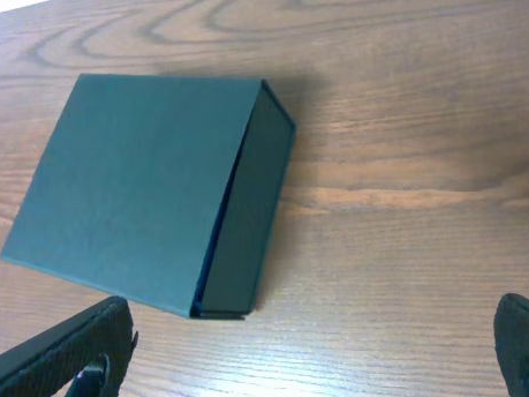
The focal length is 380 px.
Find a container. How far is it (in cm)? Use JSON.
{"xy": [133, 182], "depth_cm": 28.8}
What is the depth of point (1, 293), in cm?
40.6
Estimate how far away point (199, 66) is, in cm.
42.8
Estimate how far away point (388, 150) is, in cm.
33.2
